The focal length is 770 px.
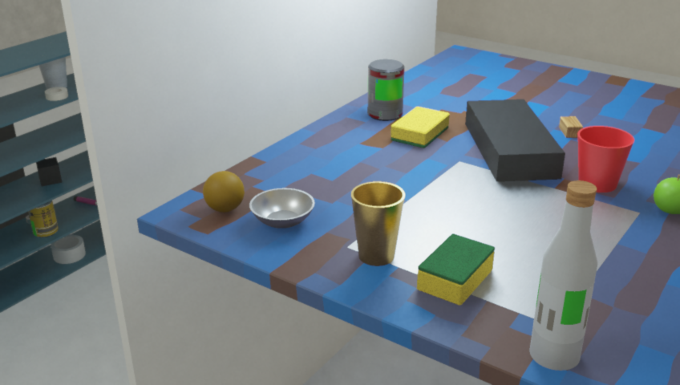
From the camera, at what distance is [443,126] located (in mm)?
1513

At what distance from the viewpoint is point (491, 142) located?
1357 millimetres

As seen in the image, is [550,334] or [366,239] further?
[366,239]

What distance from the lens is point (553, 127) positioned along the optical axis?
154.2cm

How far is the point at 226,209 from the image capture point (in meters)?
1.223

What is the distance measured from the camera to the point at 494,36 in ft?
14.754

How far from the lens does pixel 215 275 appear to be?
154.5cm

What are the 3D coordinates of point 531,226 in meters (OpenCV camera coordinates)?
(0.300, 0.053, 1.202)

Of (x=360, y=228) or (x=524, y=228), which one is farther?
(x=524, y=228)

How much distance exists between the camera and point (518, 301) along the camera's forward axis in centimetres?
103.1

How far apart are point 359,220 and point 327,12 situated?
689 mm

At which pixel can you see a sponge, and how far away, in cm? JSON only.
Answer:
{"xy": [455, 269], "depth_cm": 102.9}

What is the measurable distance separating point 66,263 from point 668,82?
9.960 ft

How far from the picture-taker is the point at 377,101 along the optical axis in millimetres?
1554

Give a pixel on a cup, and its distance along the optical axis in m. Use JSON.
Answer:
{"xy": [377, 220], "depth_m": 1.060}

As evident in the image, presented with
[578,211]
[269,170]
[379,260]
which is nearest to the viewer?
[578,211]

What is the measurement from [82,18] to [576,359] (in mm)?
825

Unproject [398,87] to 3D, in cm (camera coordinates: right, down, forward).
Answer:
(11.9, -21.1, 154.5)

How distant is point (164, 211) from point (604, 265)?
0.687 metres
